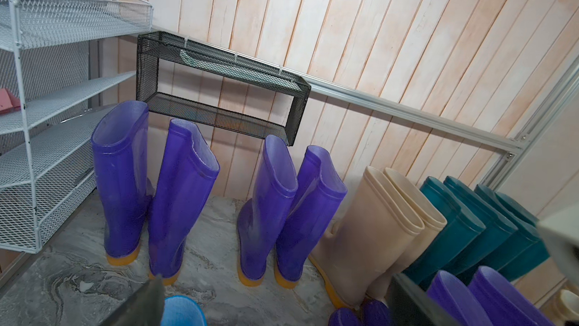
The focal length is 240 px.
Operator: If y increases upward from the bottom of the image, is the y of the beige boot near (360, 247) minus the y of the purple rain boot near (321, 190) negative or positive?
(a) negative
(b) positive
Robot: (a) negative
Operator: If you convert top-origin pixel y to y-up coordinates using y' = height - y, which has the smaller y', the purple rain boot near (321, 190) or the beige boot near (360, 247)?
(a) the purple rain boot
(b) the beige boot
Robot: (b) the beige boot
